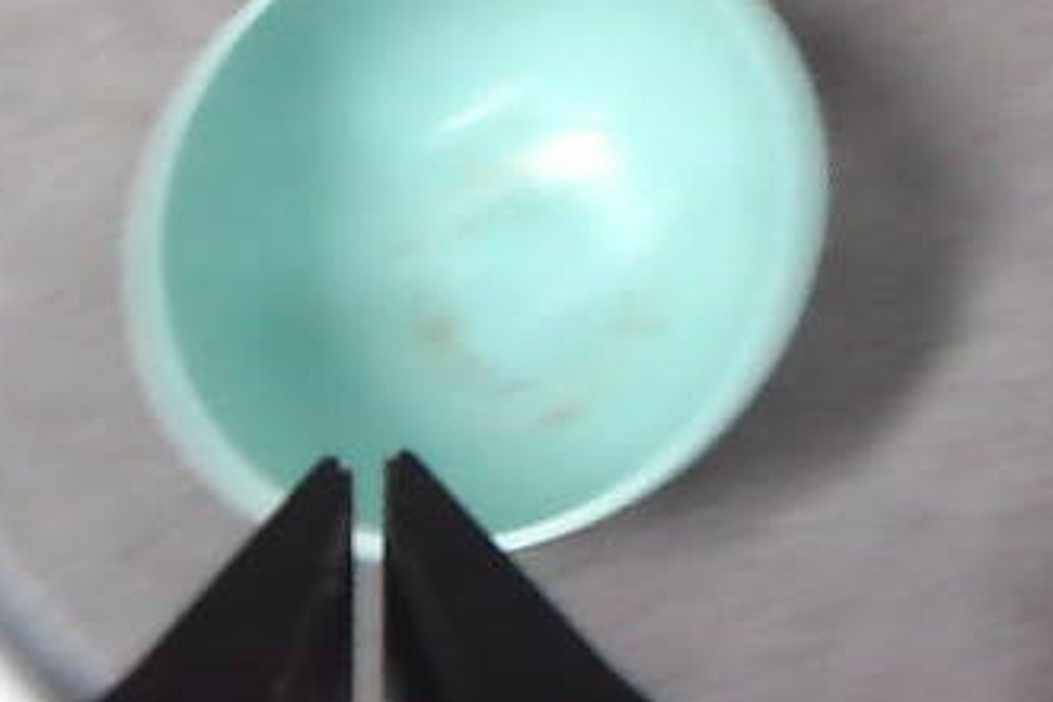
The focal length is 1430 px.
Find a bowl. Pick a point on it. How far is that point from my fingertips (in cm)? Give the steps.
Where the fingertips would meet: pixel (372, 504), depth ≈ 12.3 cm
Bowl: pixel (480, 196), depth ≈ 30.6 cm
Ahead = object depth - fingertip depth = 30.6 - 12.3 = 18.3 cm
Right of the fingertips ≈ 2.5 cm
Down from the fingertips ≈ -2.2 cm
Distance = √(ahead² + right² + down²) = √(18.3² + 2.5² + (-2.2)²) = 18.6 cm
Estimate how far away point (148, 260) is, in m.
0.272
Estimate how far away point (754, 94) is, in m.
0.261
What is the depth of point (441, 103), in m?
0.306
